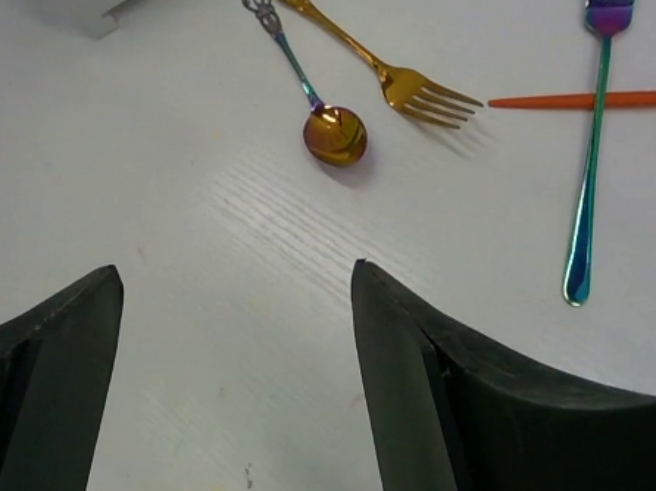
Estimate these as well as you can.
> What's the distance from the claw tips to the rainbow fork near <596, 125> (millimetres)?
246 mm
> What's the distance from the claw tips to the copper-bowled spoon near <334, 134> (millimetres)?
191 mm
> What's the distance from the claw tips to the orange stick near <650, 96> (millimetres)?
270 mm
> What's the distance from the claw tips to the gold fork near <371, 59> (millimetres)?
241 mm
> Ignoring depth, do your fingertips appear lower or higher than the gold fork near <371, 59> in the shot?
lower
